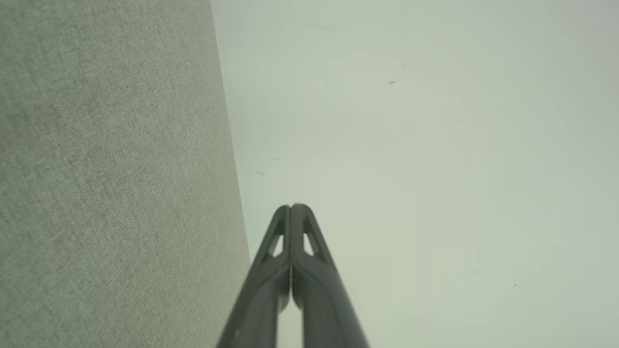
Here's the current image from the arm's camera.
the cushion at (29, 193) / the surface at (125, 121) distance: 9.4 cm
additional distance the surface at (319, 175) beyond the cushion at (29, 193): 42.9 cm
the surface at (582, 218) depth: 57.9 cm
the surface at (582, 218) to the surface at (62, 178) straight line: 75.3 cm
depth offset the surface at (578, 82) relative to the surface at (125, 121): 28.0 cm
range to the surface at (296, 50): 51.2 cm
